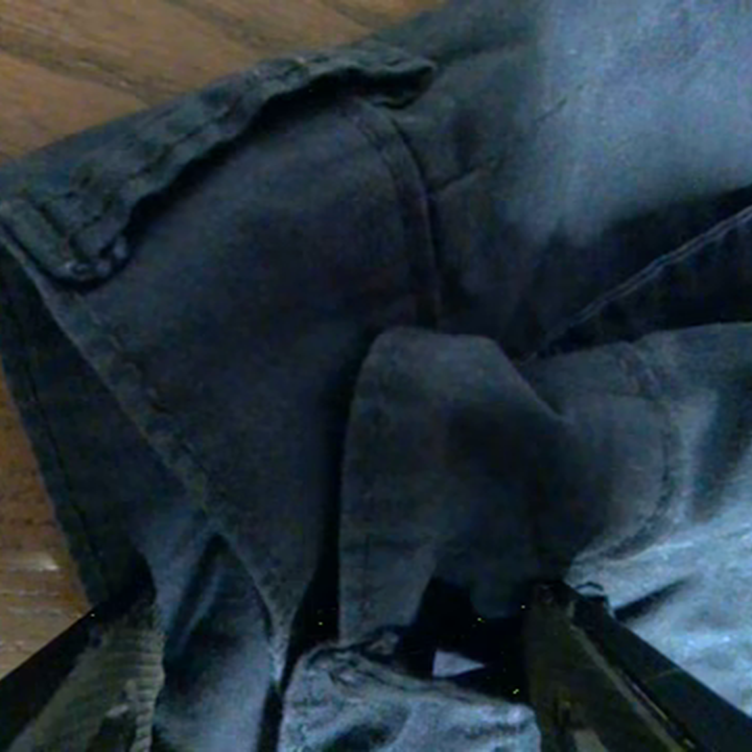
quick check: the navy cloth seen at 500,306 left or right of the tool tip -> Right.
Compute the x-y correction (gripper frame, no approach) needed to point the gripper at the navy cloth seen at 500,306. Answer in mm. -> It's 26 millimeters to the right and 35 millimeters up.
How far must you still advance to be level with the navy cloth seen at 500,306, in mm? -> 31 millimeters or so.
